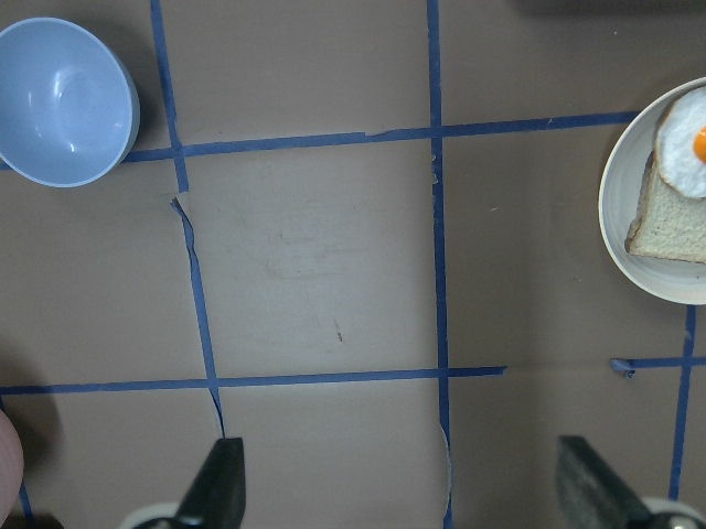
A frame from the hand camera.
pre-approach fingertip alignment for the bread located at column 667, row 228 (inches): right 10.3, up 2.3
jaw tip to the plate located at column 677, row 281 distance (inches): 16.6
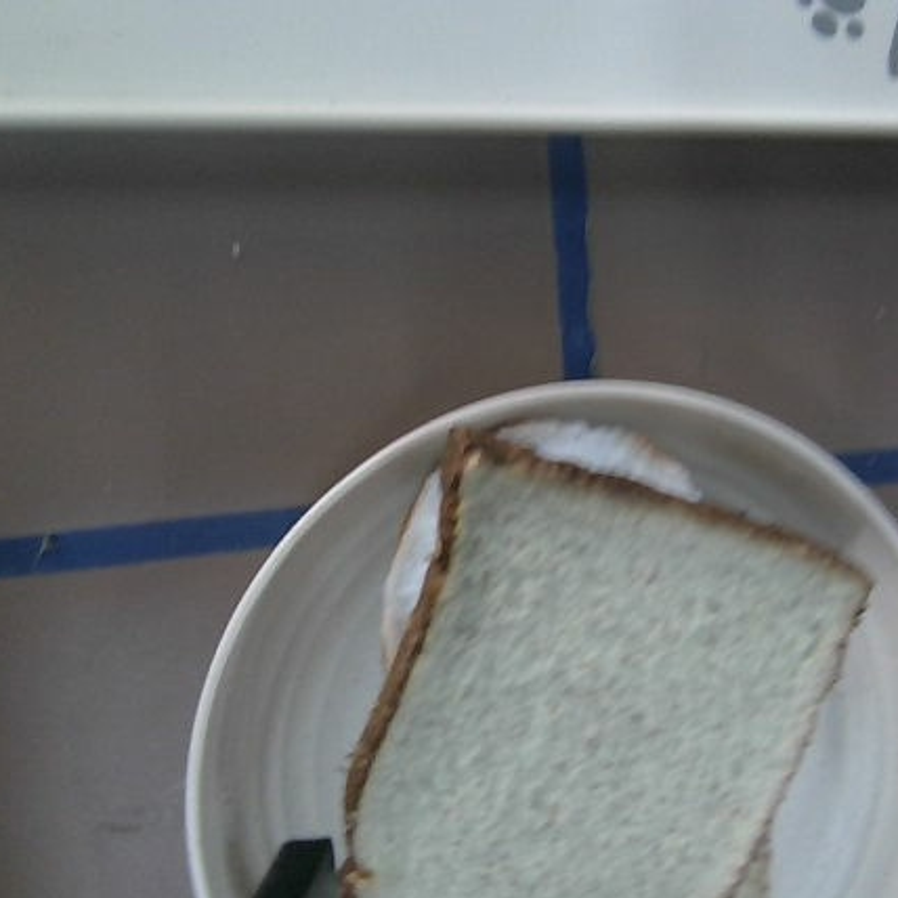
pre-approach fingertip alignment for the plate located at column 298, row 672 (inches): left 2.9, up 0.3
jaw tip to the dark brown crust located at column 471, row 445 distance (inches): 3.4
